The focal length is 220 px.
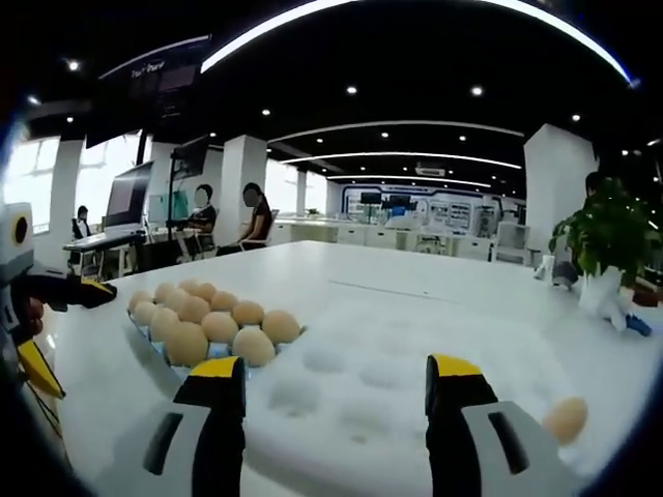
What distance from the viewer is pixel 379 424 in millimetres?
108

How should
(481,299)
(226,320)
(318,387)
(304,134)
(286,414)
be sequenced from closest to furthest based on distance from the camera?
(286,414), (318,387), (226,320), (481,299), (304,134)

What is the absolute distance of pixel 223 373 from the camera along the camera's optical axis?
7.9cm

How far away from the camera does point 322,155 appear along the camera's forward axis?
212.38 inches

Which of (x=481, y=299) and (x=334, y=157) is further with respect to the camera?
(x=334, y=157)

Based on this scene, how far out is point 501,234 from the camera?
2243 millimetres

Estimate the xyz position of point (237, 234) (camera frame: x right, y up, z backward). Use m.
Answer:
(-1.971, 0.456, -4.106)

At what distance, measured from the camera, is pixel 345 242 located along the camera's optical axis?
2908 mm

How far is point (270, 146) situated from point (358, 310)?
227.99 inches

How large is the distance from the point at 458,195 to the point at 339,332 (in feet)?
21.392

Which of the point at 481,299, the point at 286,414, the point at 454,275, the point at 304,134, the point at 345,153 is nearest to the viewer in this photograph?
the point at 286,414

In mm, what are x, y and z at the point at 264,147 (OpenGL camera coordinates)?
(-1617, 2514, -4386)

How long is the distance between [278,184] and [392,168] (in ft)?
10.629

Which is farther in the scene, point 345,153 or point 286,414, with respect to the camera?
point 345,153

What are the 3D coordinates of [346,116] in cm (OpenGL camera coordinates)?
(20.8, 258.9, -342.5)

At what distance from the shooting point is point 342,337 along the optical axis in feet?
0.718

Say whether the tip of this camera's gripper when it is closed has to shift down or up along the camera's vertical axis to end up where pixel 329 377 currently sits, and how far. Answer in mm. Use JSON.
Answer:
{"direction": "down", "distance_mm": 41}

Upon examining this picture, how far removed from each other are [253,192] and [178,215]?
94.8 cm

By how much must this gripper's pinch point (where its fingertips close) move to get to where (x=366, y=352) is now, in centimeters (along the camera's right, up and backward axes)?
(1.8, -3.6, -6.6)

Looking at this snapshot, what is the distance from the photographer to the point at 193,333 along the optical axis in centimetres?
15.2

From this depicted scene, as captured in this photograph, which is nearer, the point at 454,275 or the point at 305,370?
the point at 305,370

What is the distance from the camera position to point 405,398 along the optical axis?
131 mm

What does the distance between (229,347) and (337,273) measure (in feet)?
1.388

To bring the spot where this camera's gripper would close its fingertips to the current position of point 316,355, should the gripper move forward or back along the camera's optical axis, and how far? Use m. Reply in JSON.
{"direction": "forward", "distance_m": 0.056}

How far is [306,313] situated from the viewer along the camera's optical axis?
13.50 inches

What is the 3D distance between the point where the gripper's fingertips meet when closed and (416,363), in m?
0.088

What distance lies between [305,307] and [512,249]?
2892 millimetres
